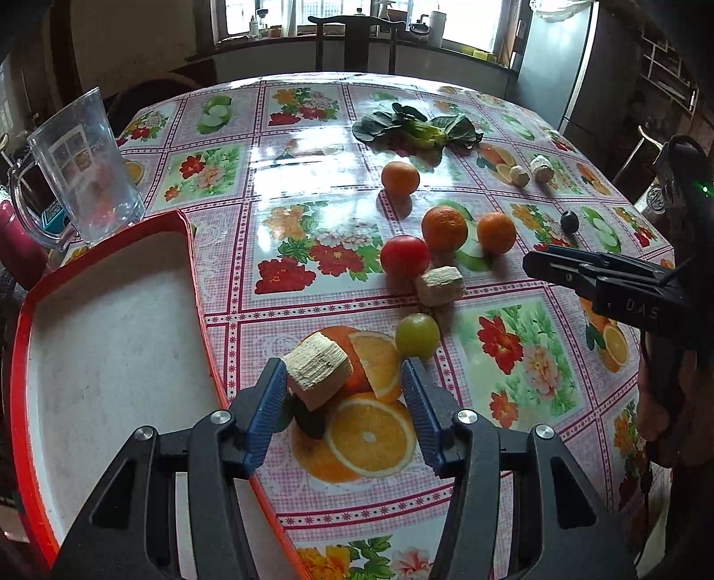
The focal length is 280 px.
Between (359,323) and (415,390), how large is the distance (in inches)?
2.95

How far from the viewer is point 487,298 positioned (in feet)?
0.598

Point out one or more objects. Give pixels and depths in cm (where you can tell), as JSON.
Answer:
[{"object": "green grape", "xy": [417, 335], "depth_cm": 14.2}, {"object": "chair", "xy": [354, 43]}, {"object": "red tomato", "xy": [404, 256], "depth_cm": 16.8}, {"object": "red-rimmed white tray", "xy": [111, 338], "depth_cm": 14.6}, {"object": "dark plum", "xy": [569, 221], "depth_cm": 23.0}, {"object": "clear plastic jug", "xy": [87, 174]}]

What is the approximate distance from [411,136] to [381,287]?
0.216 m

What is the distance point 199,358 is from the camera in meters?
0.146

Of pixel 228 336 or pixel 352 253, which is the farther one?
pixel 352 253

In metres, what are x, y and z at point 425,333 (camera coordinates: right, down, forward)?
(0.044, 0.022, 0.142)

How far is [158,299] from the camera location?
0.546 feet

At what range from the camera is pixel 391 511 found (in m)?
0.106

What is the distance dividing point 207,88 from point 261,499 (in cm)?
50.4

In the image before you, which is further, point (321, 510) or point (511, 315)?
point (511, 315)

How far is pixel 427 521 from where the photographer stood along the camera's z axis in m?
0.101

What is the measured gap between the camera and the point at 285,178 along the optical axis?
24.9cm

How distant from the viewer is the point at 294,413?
0.135 meters

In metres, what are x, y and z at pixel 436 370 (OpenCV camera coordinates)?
(0.055, 0.046, 0.151)

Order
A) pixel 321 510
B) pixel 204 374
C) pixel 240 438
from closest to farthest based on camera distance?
pixel 240 438, pixel 321 510, pixel 204 374

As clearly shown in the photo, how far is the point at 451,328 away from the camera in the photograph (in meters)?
0.168

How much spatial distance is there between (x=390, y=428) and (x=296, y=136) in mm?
313
